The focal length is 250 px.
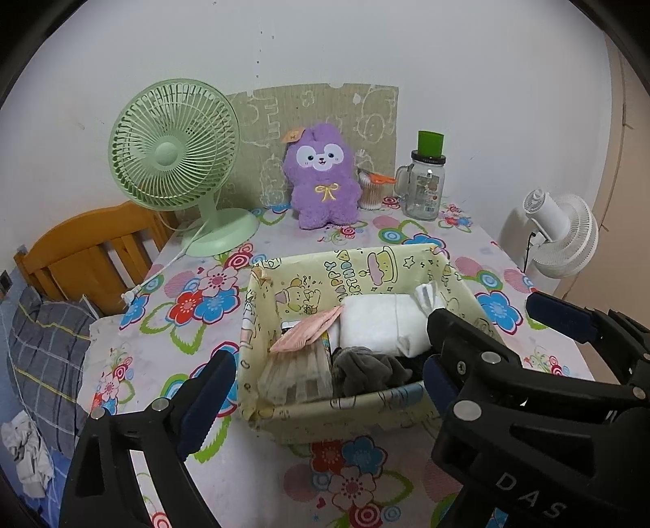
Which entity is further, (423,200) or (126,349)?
(423,200)

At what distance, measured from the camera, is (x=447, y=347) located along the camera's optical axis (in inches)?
3.37

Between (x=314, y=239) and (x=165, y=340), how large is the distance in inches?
11.81

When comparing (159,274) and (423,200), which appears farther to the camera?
(423,200)

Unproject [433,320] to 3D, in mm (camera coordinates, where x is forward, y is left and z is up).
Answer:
(108, -49, -17)

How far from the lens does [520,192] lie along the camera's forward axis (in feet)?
1.98

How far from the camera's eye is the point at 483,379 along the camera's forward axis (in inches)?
2.45

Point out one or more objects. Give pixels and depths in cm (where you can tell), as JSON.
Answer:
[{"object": "pink paper-ish packet", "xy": [305, 329], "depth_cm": 20.6}, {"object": "glass mug jar", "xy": [425, 187]}, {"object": "purple plush bunny", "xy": [322, 174], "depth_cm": 42.7}, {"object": "wooden bed headboard", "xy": [94, 252]}, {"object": "flowery tabletop", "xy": [170, 349], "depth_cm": 27.2}, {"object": "green cup", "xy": [430, 143], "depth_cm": 38.9}]

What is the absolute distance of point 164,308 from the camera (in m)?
0.33

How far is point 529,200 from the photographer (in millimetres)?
514

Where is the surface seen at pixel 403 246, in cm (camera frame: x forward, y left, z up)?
(24.7, -7.8, 3.8)

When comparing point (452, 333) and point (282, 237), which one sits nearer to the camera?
point (452, 333)

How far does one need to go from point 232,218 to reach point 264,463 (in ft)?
1.47

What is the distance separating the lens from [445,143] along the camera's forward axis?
503 millimetres

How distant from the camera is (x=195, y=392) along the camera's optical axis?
7.8 centimetres

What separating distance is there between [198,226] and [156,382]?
1.095 feet

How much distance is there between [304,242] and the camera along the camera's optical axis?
44.0 cm

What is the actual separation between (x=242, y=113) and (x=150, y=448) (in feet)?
1.85
